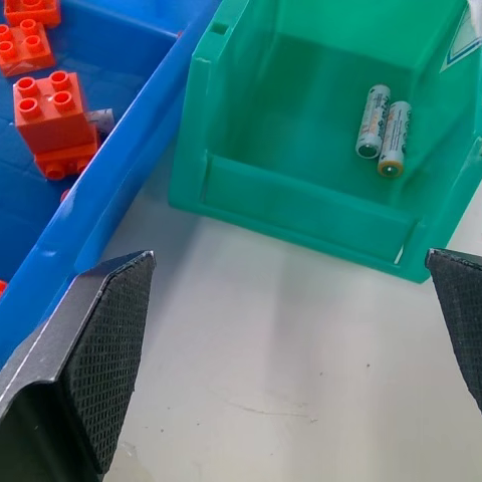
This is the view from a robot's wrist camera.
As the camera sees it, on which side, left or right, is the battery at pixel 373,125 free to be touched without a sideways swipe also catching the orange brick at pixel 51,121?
right
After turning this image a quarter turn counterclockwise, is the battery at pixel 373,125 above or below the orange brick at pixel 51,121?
above
